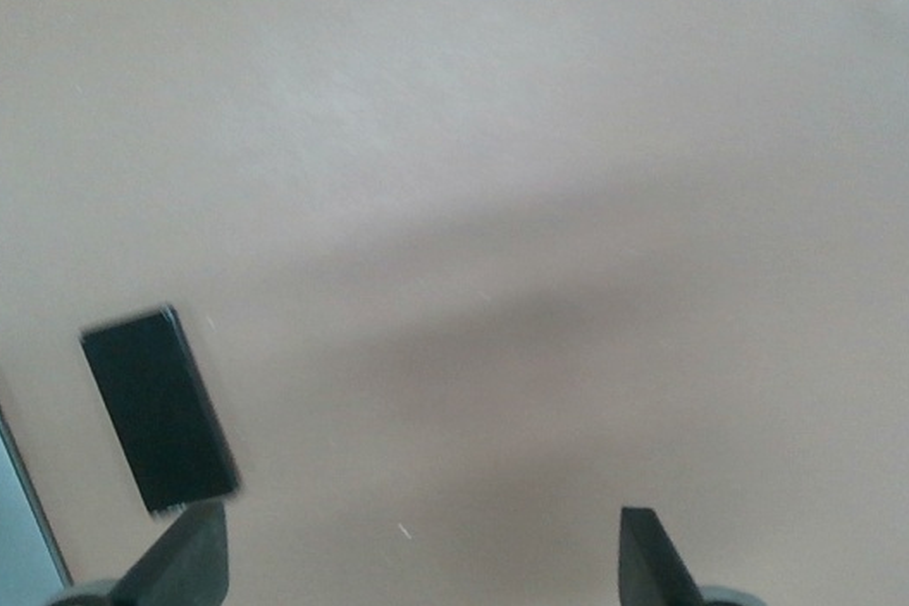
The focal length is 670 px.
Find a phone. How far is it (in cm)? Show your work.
Position in the image: (138, 355)
Edge pixels: (116, 428), (207, 393)
Size in the image = sqrt((207 - 116)^2 + (428 - 393)^2) = 97 px
True size: about 7.7 cm
Distance = focal length * true size / size in the image = 670 * 7.7 / 97 = 53.2 cm
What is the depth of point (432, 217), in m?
0.50
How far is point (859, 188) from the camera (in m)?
0.51
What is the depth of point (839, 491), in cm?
55.7
